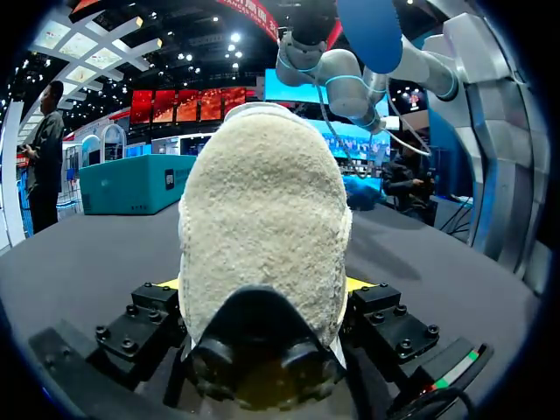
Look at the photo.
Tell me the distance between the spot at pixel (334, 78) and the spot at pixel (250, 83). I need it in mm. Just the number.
4858

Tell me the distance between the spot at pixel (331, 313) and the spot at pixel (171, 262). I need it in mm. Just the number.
192

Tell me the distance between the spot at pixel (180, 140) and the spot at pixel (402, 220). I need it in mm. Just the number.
5093

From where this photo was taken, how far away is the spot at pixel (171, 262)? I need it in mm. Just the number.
185

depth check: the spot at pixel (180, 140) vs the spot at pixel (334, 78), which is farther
spot at pixel (180, 140)

